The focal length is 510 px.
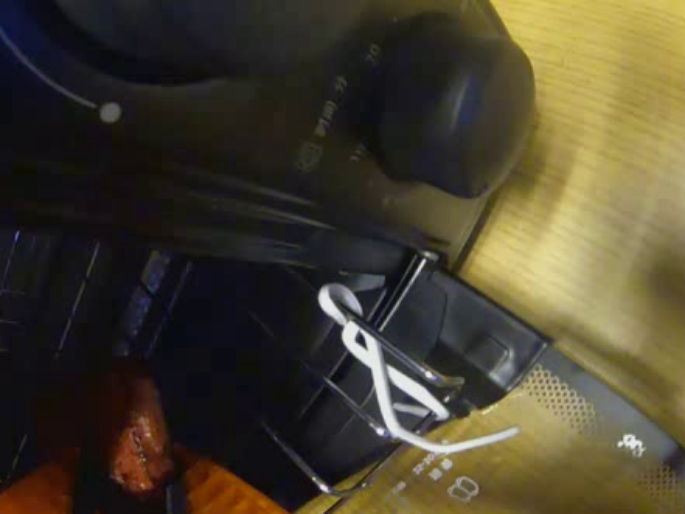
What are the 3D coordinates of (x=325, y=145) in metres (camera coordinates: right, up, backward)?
(-0.002, 0.021, -0.084)

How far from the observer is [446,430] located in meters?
0.135

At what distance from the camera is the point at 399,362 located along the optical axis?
0.388ft

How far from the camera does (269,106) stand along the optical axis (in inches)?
2.77

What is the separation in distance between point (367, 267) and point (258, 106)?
0.071m

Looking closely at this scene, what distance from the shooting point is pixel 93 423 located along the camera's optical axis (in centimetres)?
11.3

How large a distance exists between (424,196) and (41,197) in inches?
3.55

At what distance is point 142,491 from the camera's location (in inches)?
4.05

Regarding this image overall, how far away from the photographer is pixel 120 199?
0.203 ft

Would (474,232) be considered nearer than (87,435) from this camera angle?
No

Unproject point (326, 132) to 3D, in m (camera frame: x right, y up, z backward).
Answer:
(-0.002, 0.023, -0.083)

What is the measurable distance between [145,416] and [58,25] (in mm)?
107

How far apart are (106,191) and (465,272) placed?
14.0 centimetres

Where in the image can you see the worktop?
(671, 97)

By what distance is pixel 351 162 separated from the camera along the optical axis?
0.093m

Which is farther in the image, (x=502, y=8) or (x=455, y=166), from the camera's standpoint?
(x=502, y=8)

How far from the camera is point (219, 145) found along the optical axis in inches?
2.66

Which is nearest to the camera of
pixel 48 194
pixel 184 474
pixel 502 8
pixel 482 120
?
pixel 48 194
